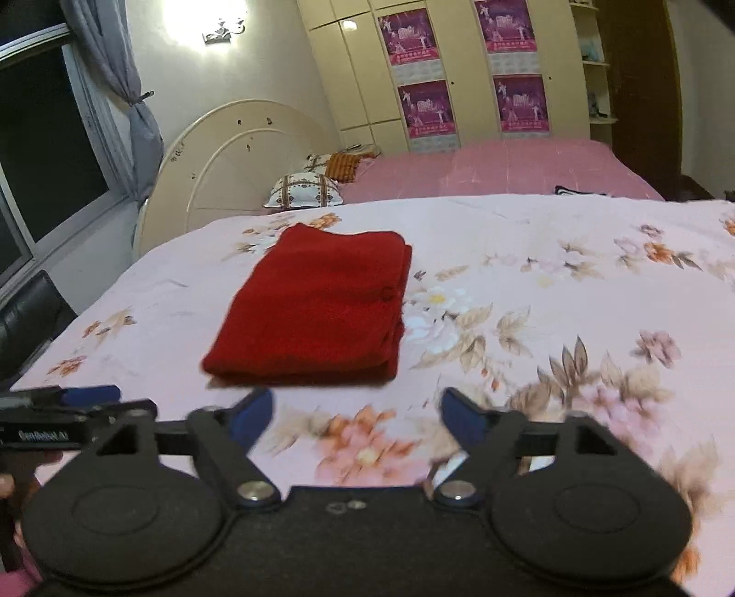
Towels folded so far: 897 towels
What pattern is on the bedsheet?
It has a floral pattern with orange, pink and white flowers and leaves.
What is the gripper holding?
The gripper in front isn't holding anything.
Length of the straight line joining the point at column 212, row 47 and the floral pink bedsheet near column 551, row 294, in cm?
approximately 209.0 cm
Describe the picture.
A folded red cloth lies on a floral sheet in a bedroom, with a gripper in the foreground and a headboard, pillows and cream cabinets behind.
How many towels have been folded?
897 towels
